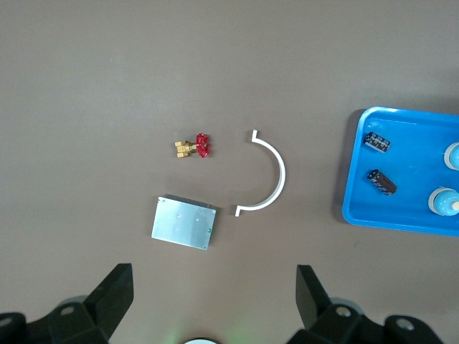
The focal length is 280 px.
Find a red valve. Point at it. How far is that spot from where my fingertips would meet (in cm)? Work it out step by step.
Where the fingertips would meet: pixel (214, 280), depth ≈ 16.4 cm
Red valve: pixel (203, 146), depth ≈ 58.6 cm
Ahead = object depth − fingertip depth = 58.6 − 16.4 = 42.2 cm
Right of the fingertips ≈ -5.0 cm
Down from the fingertips ≈ -12.2 cm
Total distance = √(ahead² + right² + down²) = √(42.2² + (-5.0)² + (-12.2)²) = 44.2 cm
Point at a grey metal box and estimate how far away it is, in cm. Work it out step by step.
Location: (183, 220)
Edge pixels: (155, 215), (212, 227)
Size in pixels = √((212 − 155)² + (227 − 215)²) = 58 px
Real size ≈ 12.9 cm
Distance = focal length × real size ÷ size in pixels = 280 × 12.9 ÷ 58 = 62.3 cm
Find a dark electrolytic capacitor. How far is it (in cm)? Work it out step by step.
Location: (380, 180)
Edge pixels: (370, 172), (393, 193)
Size in pixels = √((393 − 370)² + (193 − 172)²) = 31 px
Real size ≈ 6.9 cm
Distance = focal length × real size ÷ size in pixels = 280 × 6.9 ÷ 31 = 62.3 cm
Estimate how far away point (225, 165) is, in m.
0.636
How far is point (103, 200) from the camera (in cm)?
65.3
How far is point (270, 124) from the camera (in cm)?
61.9
